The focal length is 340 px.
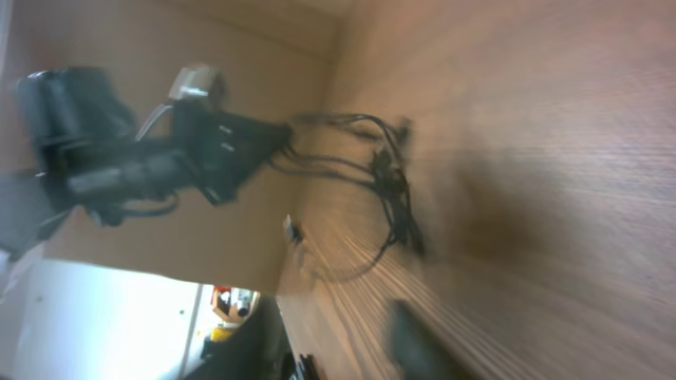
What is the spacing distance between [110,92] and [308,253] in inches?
19.33

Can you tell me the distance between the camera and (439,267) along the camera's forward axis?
30.5cm

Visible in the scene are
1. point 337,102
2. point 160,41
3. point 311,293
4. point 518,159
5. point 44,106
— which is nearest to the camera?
point 518,159

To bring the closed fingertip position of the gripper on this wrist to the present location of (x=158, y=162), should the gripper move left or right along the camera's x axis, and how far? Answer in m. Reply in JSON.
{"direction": "left", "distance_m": 0.154}

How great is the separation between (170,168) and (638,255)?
1.070ft

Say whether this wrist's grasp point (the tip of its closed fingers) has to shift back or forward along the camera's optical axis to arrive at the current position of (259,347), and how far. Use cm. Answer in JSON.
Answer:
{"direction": "back", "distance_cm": 2.1}

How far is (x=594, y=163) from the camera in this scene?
0.19m

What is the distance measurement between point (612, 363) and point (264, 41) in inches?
35.69

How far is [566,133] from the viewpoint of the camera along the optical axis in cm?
21.3

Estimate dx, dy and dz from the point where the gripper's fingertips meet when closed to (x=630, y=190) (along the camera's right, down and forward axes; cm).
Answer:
(15.1, -3.4, 7.9)

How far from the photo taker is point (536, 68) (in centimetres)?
24.8

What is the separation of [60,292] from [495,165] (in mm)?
2751

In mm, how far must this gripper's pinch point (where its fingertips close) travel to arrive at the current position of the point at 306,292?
613

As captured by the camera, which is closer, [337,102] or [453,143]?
[453,143]

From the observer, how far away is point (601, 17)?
20.7cm

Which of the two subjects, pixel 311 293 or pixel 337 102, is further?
pixel 337 102

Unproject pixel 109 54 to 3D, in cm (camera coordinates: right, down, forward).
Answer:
(-53.7, -32.2, 80.9)

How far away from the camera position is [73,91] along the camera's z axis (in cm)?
29.1

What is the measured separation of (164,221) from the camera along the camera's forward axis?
87.4 centimetres

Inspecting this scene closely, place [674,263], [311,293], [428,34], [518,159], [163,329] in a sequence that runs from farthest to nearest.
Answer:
[163,329]
[311,293]
[428,34]
[518,159]
[674,263]

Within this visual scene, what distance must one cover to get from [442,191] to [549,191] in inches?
4.52

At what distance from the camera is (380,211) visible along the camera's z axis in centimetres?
44.2

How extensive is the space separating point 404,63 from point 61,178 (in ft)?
1.34

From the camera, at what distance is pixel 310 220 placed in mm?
769

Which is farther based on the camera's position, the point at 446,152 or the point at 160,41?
the point at 160,41

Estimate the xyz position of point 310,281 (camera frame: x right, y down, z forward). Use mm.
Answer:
(-49, 183, 680)

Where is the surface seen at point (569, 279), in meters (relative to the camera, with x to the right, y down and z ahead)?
(0.134, 0.051, 0.193)
